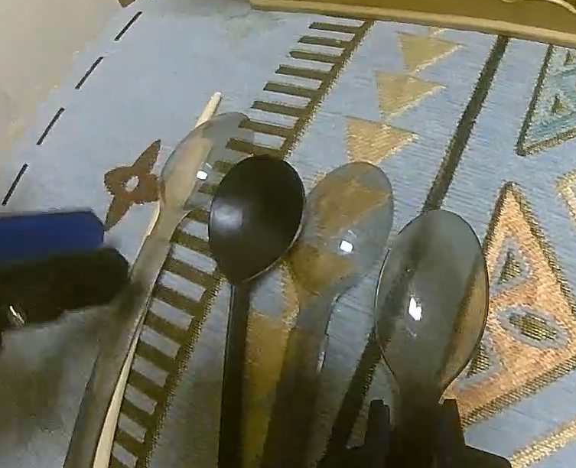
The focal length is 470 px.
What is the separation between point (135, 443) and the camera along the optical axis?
148 millimetres

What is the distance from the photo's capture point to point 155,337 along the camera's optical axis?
16.3 centimetres

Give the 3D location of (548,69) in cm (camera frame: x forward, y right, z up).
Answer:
(16.1, 9.9, 7.1)

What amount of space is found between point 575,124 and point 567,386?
97mm

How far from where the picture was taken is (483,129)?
0.157 metres

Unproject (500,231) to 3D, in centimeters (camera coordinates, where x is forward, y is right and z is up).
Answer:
(13.7, 6.6, 0.2)

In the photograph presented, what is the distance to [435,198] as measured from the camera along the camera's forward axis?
5.92 inches

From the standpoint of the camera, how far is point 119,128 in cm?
22.8

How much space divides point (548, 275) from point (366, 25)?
14.3 centimetres

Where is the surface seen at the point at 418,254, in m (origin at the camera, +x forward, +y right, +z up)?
(0.136, 0.039, -0.006)

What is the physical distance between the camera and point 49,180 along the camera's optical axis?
0.767 ft

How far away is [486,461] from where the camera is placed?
8.4cm

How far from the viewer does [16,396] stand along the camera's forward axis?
0.586 feet

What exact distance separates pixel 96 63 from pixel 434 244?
250mm

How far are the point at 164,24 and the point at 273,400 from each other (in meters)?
0.234

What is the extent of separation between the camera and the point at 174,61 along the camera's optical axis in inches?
9.47

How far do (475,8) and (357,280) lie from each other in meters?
0.129

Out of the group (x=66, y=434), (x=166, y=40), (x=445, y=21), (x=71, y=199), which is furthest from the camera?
(x=166, y=40)

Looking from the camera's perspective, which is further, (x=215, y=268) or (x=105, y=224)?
(x=105, y=224)

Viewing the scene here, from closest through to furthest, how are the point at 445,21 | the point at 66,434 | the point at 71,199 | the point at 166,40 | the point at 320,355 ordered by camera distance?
the point at 320,355, the point at 66,434, the point at 445,21, the point at 71,199, the point at 166,40

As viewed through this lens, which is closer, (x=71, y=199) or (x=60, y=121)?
(x=71, y=199)

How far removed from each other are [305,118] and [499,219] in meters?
0.087

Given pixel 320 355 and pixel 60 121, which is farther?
pixel 60 121
